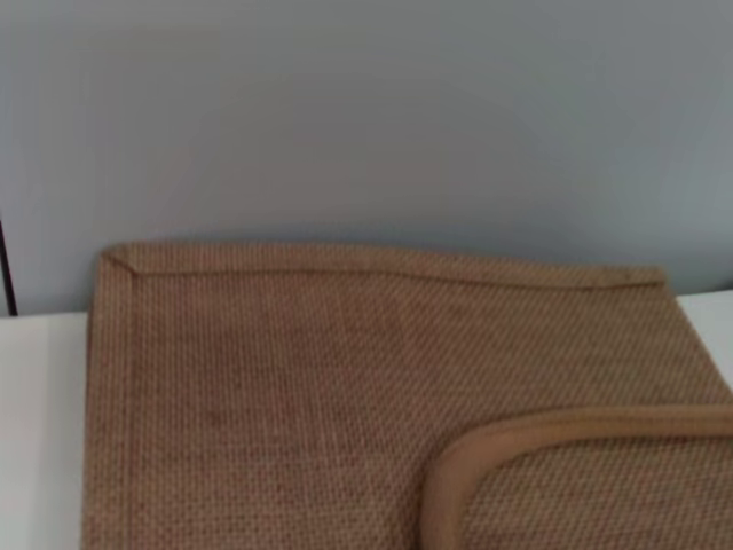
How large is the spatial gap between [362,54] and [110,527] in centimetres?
15.9

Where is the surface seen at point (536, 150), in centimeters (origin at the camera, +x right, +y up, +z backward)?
(6.9, 4.9, -27.0)

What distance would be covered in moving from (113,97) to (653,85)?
0.623 ft

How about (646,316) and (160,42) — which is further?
(646,316)

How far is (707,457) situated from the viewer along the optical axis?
257 millimetres

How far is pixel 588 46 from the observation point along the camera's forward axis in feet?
0.790

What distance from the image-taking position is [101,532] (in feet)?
0.634

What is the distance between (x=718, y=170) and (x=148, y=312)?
242mm

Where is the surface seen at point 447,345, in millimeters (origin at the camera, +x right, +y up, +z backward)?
(33, -25, -263)

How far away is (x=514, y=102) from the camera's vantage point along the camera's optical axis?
0.251m

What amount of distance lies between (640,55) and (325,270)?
13.7 centimetres

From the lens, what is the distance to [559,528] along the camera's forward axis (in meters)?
0.223

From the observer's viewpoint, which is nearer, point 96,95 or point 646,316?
point 96,95

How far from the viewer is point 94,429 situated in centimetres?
21.3

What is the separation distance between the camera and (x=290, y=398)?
0.764 feet

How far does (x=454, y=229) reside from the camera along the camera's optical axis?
29.0 centimetres

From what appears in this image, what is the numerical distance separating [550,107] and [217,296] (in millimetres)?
140

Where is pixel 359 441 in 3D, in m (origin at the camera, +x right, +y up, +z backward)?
(0.000, -0.053, -0.228)

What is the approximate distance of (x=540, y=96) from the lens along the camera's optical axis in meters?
0.252

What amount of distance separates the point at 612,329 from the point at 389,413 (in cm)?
10.9
